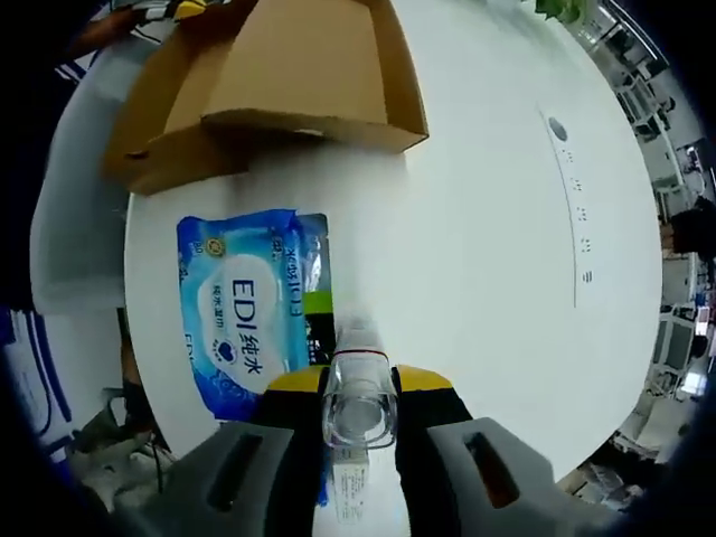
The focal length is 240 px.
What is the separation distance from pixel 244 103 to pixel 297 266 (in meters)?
0.12

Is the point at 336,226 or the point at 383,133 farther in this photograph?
the point at 336,226

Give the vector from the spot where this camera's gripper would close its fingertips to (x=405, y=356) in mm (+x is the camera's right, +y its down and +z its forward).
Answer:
(30, 25, 65)

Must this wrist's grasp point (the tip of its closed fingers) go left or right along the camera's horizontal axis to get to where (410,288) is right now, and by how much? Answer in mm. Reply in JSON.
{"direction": "right", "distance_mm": 32}

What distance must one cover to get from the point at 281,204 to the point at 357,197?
0.07 metres

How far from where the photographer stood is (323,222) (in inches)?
7.51

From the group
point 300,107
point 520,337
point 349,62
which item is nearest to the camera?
point 300,107

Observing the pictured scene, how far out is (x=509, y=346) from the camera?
0.643ft

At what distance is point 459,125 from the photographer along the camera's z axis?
20.2cm

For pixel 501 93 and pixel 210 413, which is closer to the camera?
pixel 210 413

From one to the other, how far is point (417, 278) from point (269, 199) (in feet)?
0.48

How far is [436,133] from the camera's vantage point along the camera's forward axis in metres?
0.20

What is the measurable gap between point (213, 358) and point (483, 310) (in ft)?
0.80

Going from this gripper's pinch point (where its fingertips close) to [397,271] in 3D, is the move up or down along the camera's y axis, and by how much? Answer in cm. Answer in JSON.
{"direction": "up", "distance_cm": 5.0}

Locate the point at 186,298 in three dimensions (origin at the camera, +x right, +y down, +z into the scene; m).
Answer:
(-0.145, 0.028, 0.158)

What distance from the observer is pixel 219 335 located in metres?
0.16

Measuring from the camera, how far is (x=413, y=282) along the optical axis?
195mm

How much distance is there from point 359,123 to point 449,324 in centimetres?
17.6

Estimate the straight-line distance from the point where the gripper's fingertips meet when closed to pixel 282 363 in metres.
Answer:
0.07

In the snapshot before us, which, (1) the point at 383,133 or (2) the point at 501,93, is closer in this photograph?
(1) the point at 383,133

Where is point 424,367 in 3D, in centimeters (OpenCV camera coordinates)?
(5.9, 9.3, 19.3)

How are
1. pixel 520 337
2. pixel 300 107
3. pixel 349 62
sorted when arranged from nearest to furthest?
1. pixel 300 107
2. pixel 349 62
3. pixel 520 337

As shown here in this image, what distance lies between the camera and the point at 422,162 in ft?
0.65

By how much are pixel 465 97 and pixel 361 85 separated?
0.13 m

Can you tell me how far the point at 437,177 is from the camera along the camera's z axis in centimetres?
19.9

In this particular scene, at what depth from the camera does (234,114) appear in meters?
0.10

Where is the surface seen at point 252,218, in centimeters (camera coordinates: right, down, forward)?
(-7.5, -3.3, 15.2)
